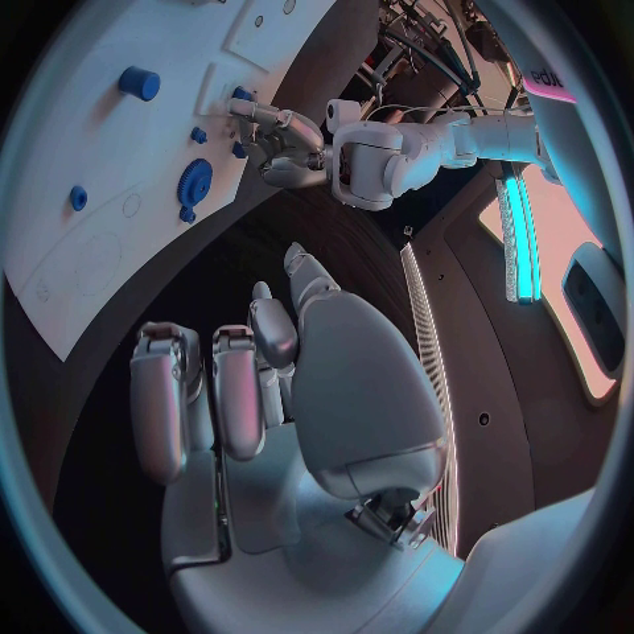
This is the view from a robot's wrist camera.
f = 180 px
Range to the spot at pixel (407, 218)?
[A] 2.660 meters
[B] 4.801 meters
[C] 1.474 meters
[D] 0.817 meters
[A] 2.660 meters
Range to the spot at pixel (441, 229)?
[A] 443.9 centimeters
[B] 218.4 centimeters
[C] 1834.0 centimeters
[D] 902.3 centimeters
[B] 218.4 centimeters
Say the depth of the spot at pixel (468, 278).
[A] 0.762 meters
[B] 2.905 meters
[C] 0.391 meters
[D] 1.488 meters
[D] 1.488 meters
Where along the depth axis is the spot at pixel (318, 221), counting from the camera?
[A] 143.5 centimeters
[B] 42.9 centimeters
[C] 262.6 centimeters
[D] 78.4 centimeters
[A] 143.5 centimeters
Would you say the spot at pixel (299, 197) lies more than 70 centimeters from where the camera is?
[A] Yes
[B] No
[A] Yes
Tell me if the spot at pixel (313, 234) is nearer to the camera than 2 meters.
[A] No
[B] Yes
[B] Yes
